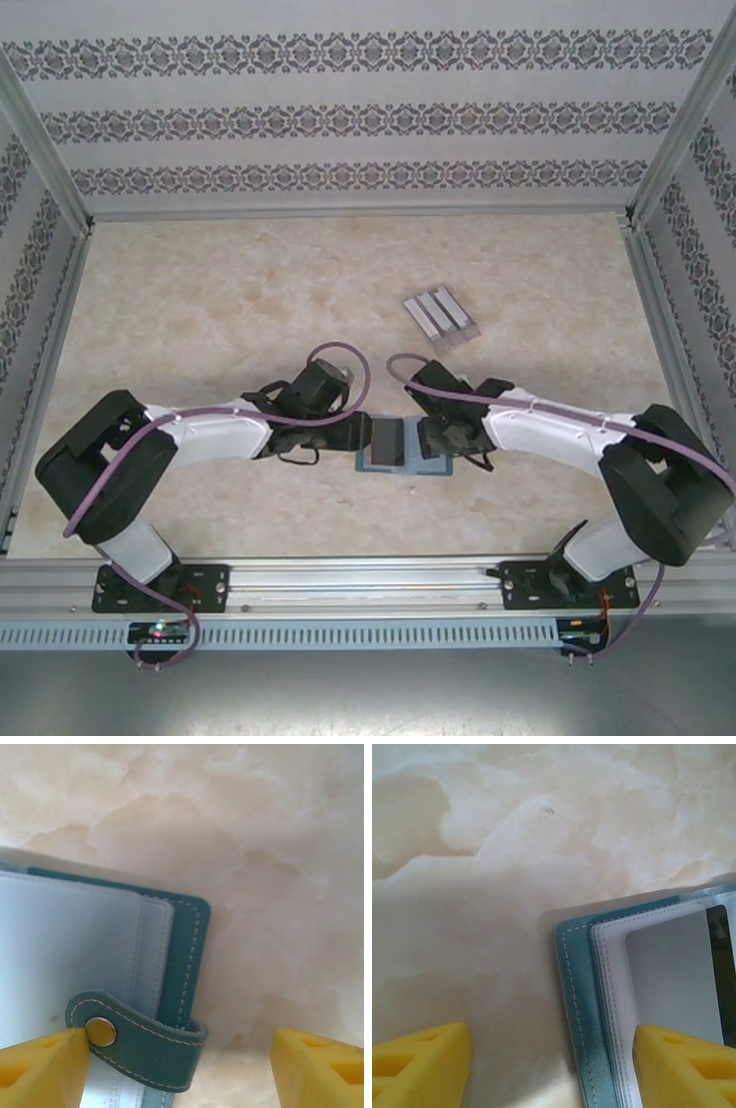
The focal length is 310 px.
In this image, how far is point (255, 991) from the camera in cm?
10.7

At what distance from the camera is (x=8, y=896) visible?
3.64 inches

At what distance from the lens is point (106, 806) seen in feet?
0.313

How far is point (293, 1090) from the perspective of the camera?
7.7cm

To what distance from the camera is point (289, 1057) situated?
80 millimetres

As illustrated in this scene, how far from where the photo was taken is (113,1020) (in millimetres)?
91

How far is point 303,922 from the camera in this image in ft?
0.343

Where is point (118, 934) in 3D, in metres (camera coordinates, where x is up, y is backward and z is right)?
(-0.003, -0.097, -0.021)

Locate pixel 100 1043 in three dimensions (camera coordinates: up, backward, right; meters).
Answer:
(-0.036, -0.093, -0.025)

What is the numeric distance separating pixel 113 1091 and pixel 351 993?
0.304 ft

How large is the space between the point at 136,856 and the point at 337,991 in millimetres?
85

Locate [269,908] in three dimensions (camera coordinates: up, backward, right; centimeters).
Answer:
(0.6, -10.3, 3.0)

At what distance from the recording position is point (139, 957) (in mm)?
99

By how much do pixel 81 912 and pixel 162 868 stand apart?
0.096 feet

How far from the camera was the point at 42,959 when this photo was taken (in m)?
0.096

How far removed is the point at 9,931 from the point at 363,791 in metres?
0.122

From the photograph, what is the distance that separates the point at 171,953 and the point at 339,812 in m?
0.072
